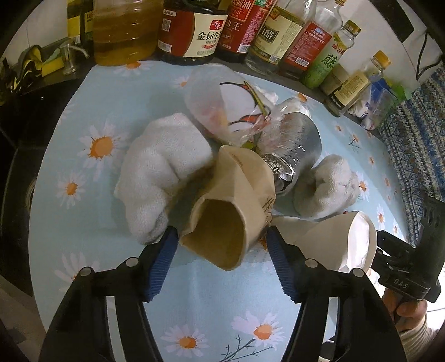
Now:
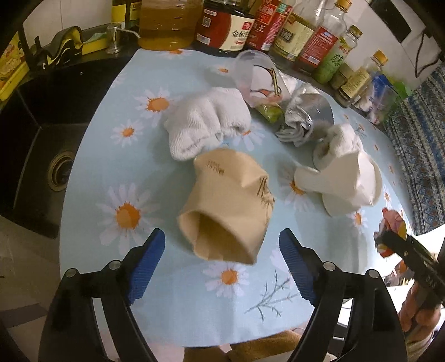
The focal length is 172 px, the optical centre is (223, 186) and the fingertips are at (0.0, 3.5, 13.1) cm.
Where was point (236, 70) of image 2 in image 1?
[193, 93]
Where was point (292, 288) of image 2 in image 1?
[258, 345]
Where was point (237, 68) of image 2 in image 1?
[194, 91]
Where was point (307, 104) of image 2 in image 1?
[291, 137]
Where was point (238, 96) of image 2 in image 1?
[195, 133]
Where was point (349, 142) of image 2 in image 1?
[341, 189]
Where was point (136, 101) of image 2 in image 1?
[80, 143]
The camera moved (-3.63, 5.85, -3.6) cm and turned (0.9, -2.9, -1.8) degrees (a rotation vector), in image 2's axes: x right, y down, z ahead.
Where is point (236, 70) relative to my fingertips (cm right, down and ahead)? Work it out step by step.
In image 1: (193, 93)
Lens distortion: too large to triangulate
Depth ≈ 17.7 cm
Right of the camera ≈ 1.6 cm
Down from the camera ≈ -14.3 cm
Offset = (right, down, depth) − fingertips = (1.6, -14.3, 17.7) − (0.0, 3.5, 13.1) = (1.6, -17.8, 4.6) cm
Between the fingers? no
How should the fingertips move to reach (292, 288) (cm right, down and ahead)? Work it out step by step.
In image 1: (258, 345)
Lens distortion: too large to triangulate
Depth ≈ 14.7 cm
Right of the camera ≈ 7.3 cm
Down from the camera ≈ 10.7 cm
Offset = (right, down, depth) − fingertips = (7.3, 10.7, 14.7) − (0.0, 3.5, 13.1) = (7.3, 7.2, 1.6) cm
Between the fingers? no
